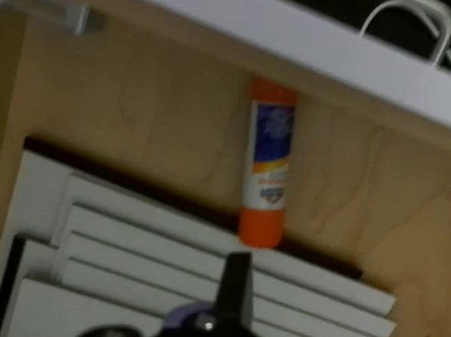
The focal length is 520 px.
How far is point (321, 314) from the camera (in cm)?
35.7
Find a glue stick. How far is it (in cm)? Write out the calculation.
Location: (269, 163)
Endpoints: (249, 162), (288, 165)
Span in the image = sqrt((288 - 249)^2 + (165 - 162)^2) = 39 px
Physical span: about 2.3 cm
Depth = focal length * physical span / span in the image = 520 * 2.3 / 39 = 30.7 cm
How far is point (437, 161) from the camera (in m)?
0.33
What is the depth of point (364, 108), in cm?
23.0
